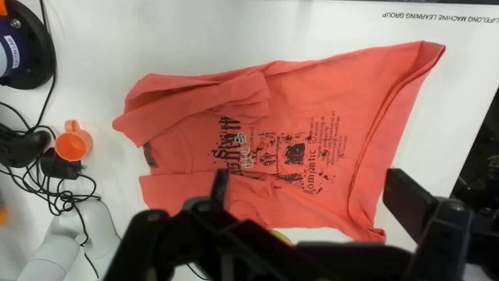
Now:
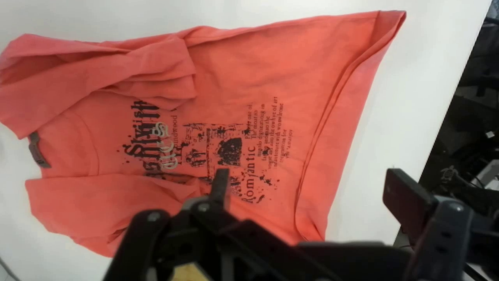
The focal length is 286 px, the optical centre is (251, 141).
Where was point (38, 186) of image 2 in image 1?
[148, 181]
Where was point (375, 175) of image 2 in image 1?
[418, 171]
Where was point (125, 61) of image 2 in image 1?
[219, 91]
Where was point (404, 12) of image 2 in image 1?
[443, 46]
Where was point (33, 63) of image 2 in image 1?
[152, 94]
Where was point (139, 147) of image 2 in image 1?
[224, 151]
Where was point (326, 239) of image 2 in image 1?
[374, 223]
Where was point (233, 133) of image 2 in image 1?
[298, 139]
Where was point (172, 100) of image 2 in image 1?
[252, 117]
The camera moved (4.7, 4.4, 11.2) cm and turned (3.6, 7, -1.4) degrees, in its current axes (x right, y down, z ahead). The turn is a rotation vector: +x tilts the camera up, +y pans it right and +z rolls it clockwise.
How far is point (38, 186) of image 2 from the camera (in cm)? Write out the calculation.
Same point in image 1: (148, 181)
Lens distortion: small
Corrected for the turn = (148, 181) rotated by (-3.6, -7, 1.4) degrees = (104, 199)
Disparity in x = 104 - 38 = 66 px
Pixels from centre = 104 - 251 = -147 px
Depth = (focal length · move right - pixels from centre · move ahead) / disparity = (286 · 4.7 - (-147) · 11.2) / 66 = (1344.2 - (-1646.4)) / 66 = 2990.6 / 66 = 45.3 cm
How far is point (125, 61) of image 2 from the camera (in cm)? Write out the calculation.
Same point in image 1: (219, 91)
Lens distortion: small
Corrected for the turn = (219, 91) rotated by (-3.6, -7, 1.4) degrees = (184, 107)
Disparity in x = 184 - 125 = 59 px
Pixels from centre = 184 - 251 = -67 px
Depth = (focal length · move right - pixels from centre · move ahead) / disparity = (286 · 4.7 - (-67) · 11.2) / 59 = (1344.2 - (-750.4)) / 59 = 2094.6 / 59 = 35.5 cm
